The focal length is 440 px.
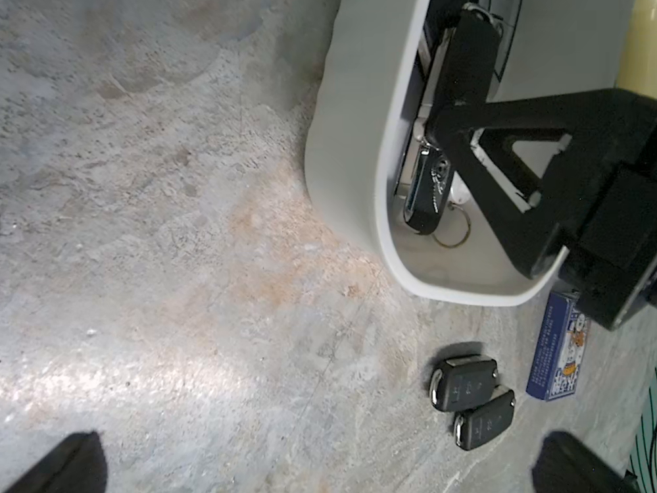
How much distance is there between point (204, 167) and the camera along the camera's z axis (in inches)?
7.00

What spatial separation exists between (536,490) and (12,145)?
17.0 centimetres

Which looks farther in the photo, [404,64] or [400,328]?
[400,328]

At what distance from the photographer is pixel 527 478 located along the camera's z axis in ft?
1.536

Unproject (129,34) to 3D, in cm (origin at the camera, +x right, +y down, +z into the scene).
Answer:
(-7.0, -7.0, 14.8)

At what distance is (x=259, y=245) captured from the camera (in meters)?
0.204

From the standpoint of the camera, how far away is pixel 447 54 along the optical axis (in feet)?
0.716

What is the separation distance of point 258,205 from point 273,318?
0.055m

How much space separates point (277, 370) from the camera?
9.03 inches

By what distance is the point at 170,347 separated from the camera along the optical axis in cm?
18.9

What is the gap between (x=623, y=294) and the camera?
0.161 m

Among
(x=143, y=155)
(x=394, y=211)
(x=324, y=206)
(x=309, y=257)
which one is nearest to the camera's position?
(x=143, y=155)

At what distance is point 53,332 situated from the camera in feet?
0.522

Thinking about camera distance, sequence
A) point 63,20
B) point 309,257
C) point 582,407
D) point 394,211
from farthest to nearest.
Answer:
point 582,407
point 394,211
point 309,257
point 63,20

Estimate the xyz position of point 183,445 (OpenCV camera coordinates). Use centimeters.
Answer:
(-6.5, 8.2, 20.6)

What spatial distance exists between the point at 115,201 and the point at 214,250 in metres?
0.045

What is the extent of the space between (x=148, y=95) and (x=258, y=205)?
0.064m

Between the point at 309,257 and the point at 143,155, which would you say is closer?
the point at 143,155

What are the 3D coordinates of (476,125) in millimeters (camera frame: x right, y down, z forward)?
(67, -52, 199)

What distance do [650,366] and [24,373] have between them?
2.543 ft

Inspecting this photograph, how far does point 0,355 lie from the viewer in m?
0.151

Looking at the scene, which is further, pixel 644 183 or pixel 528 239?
pixel 528 239

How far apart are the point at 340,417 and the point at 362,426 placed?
22 millimetres
